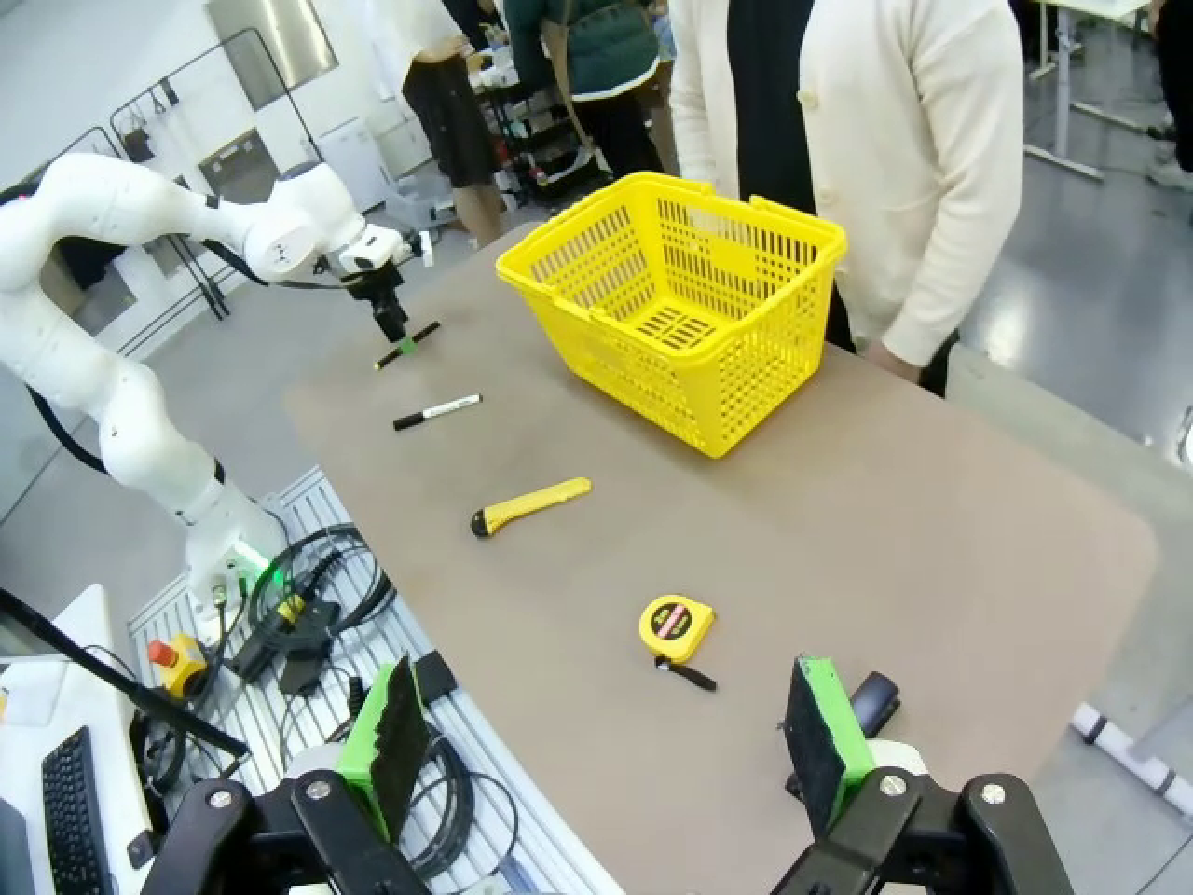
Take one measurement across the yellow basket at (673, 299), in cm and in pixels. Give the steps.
Actual size ≈ 27.8 cm
Opposite edges: (608, 394), (730, 200)
Size in pixels = sqrt((730 - 608)^2 + (394 - 200)^2) = 229 px
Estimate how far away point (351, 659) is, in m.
0.884
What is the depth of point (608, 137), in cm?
223.2
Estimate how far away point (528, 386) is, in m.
0.925
